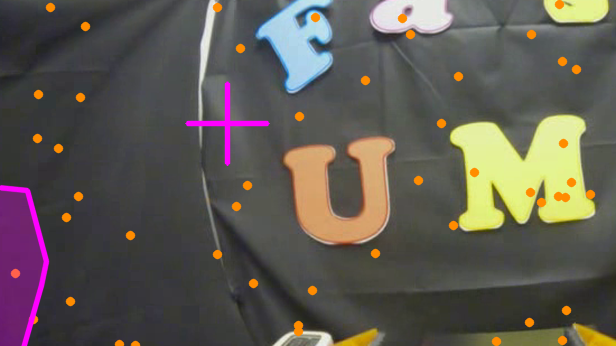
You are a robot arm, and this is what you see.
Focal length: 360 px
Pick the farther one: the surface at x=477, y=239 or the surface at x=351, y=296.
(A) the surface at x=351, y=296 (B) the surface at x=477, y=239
A
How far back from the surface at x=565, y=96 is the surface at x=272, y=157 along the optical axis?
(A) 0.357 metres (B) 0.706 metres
A
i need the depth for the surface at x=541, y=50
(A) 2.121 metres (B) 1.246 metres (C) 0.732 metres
C
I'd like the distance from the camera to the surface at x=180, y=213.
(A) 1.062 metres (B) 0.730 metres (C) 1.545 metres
A
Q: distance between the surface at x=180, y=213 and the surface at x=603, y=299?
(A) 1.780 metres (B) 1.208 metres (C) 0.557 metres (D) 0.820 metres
B
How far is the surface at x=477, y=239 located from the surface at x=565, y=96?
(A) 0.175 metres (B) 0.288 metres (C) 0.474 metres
C
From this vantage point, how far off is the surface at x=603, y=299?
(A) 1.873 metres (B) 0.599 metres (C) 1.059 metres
B
